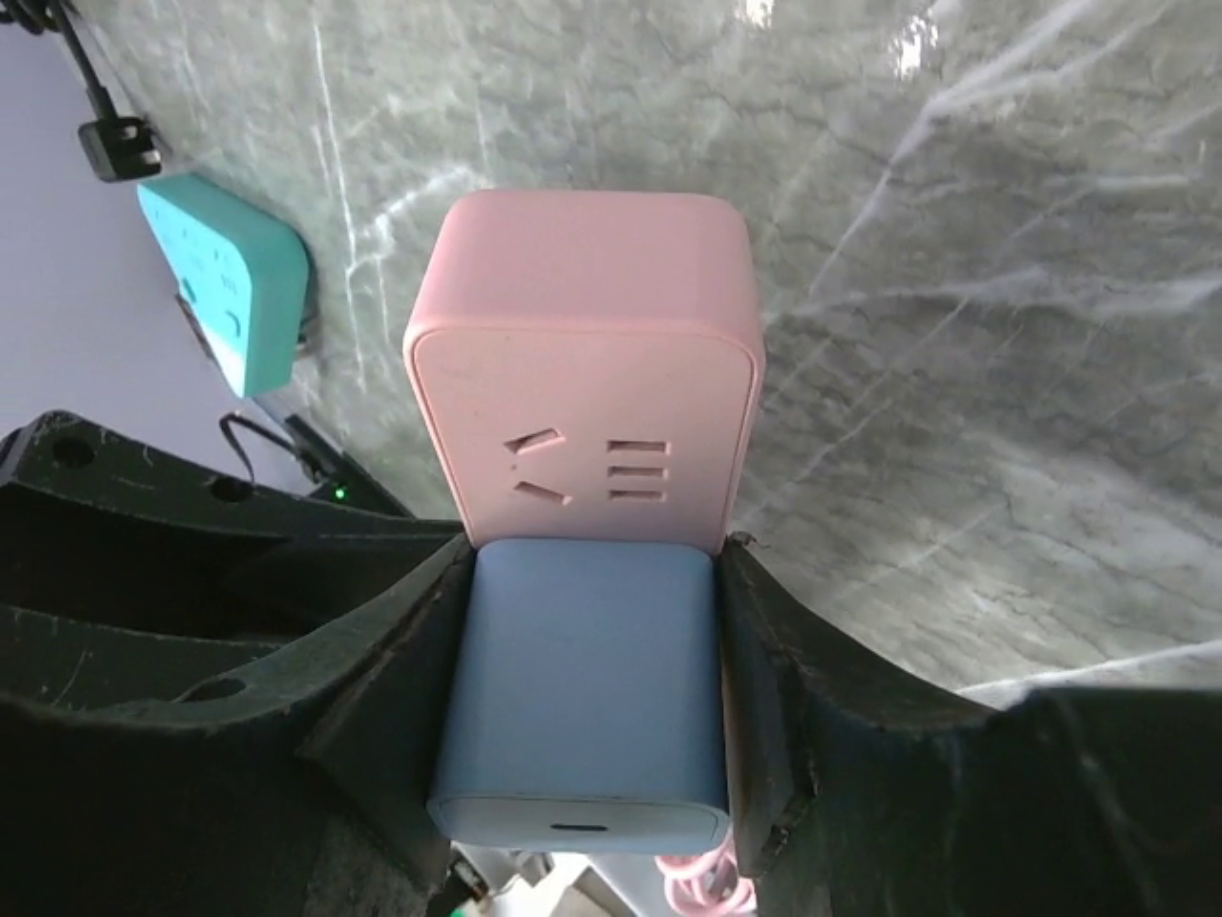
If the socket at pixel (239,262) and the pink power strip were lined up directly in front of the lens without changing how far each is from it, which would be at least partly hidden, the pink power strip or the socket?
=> The socket.
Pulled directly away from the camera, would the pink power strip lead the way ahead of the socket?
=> No.
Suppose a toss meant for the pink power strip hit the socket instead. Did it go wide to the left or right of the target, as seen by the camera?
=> Left.
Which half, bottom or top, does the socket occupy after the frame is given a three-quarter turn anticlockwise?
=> Top.
